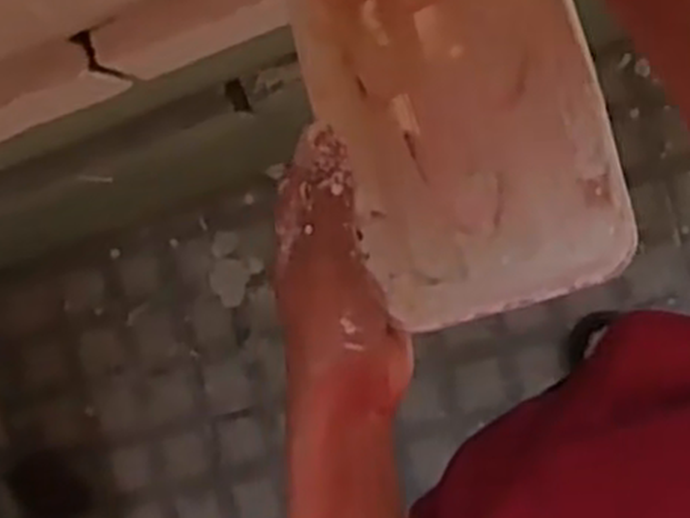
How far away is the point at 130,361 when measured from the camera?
5.513 feet

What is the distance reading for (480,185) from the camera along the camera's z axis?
44.6cm

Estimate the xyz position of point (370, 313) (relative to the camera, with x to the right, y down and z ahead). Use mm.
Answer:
(11, 22, 419)

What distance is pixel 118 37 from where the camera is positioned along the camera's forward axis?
0.839 m

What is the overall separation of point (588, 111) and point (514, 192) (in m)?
0.059

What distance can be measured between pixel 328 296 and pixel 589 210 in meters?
0.116

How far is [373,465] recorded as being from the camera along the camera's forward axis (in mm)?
437

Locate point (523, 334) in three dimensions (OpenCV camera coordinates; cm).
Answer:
(27.0, 11.4, 151.4)

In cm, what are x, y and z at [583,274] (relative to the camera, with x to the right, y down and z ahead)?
(9.6, 0.6, 40.1)

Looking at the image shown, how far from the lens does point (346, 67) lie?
1.494 ft

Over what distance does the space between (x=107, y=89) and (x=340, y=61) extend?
0.455 m

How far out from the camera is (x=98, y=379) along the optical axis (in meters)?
1.682

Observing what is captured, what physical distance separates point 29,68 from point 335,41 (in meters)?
0.449

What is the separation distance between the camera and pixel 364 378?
1.388 ft

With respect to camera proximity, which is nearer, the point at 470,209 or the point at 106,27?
the point at 470,209

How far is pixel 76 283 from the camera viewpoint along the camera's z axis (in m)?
1.698

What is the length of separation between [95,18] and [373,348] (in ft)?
1.631

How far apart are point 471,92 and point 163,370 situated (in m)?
1.312

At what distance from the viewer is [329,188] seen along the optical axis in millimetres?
423
